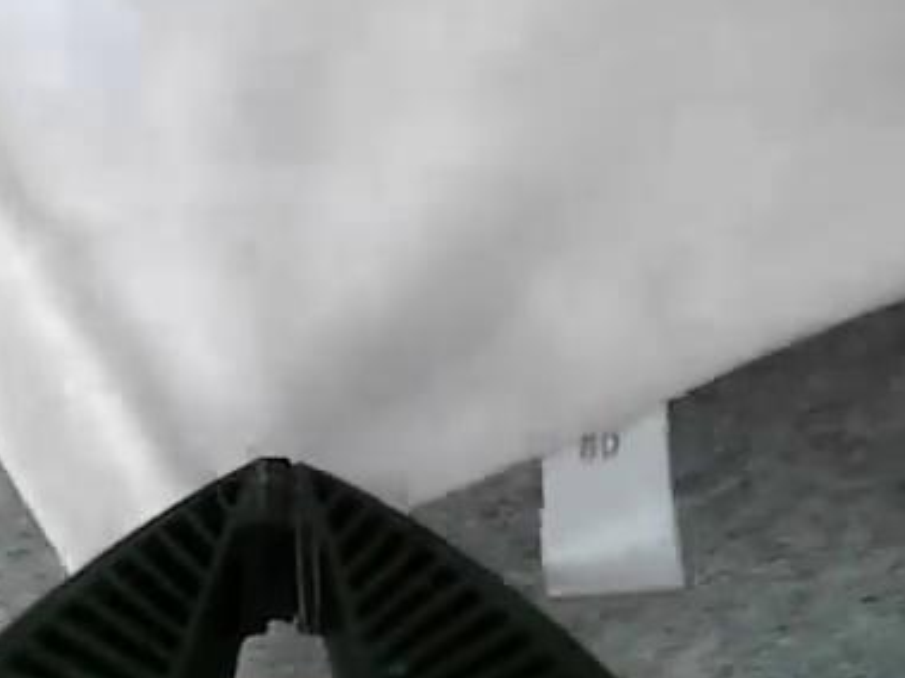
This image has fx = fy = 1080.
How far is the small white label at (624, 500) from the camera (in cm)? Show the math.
Actual span ≈ 2.0 cm
Opposite edges: (543, 509), (672, 496)
Apparent span = sqrt((672 - 543)^2 + (509 - 496)^2) = 130 px
Depth = focal length * actual span / apparent span = 1080 * 2.0 / 130 = 16.6 cm
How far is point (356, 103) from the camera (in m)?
0.119
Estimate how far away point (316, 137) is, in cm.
12.3
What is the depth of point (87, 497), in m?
0.170
